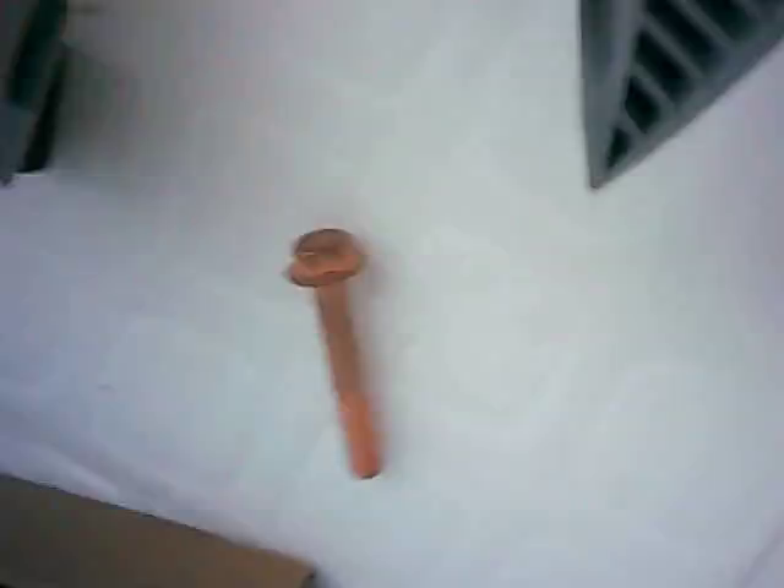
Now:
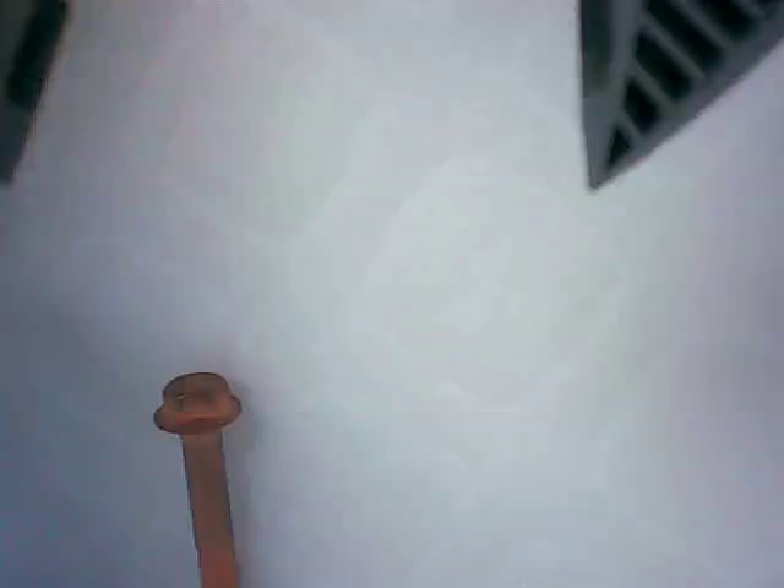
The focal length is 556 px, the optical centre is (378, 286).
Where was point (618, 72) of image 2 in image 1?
moved
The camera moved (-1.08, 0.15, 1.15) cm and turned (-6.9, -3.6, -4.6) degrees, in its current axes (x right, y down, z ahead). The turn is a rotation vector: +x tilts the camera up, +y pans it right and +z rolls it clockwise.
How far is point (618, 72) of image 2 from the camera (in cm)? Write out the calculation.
In image 1: it moved, so can't triangulate
Estimated depth ≈ 34.1 cm
